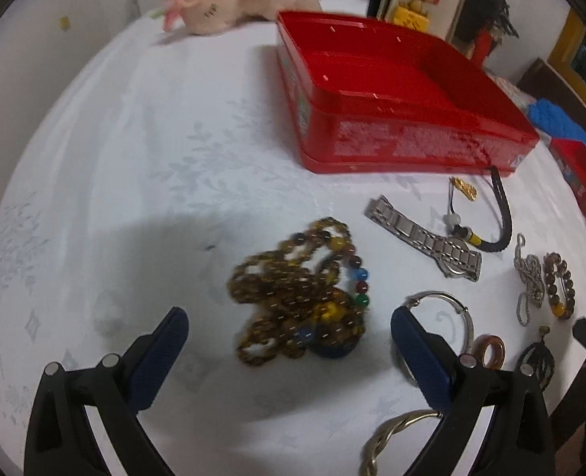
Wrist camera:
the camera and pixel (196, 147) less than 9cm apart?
No.

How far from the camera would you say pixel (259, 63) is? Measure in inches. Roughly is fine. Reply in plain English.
Along the camera's viewing axis, pixel (259, 63) is 10in out.

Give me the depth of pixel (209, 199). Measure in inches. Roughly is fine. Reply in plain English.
In this image, the depth of pixel (209, 199) is roughly 6in.

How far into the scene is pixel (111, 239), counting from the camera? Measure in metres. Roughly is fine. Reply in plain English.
Pixel (111, 239) is at a depth of 0.14m.

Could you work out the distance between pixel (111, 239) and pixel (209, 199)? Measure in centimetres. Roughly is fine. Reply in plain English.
The straight-line distance between pixel (111, 239) and pixel (209, 199) is 8cm.

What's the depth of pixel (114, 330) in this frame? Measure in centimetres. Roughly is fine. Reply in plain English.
In camera coordinates, pixel (114, 330) has a depth of 12cm.

